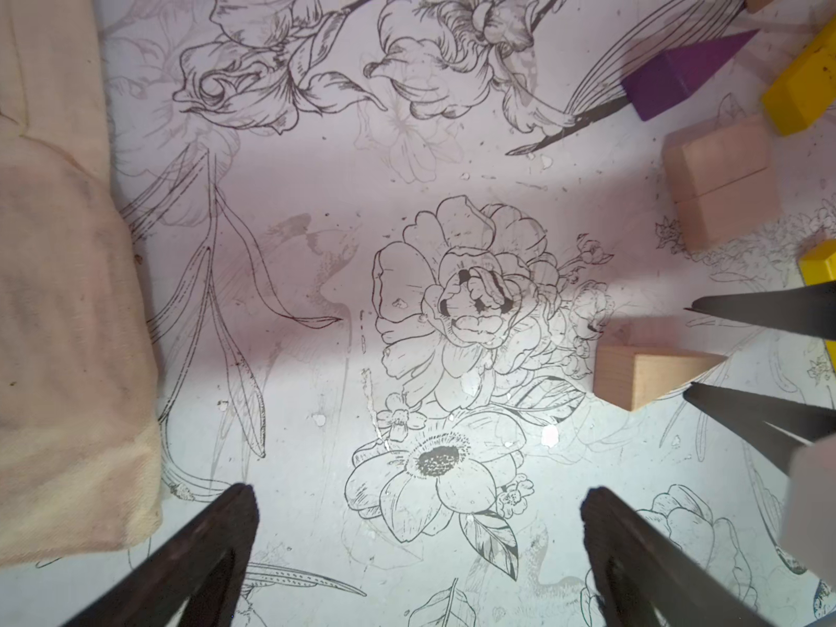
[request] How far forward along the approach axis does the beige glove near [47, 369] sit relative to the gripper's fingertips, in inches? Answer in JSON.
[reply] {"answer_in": 2.2}
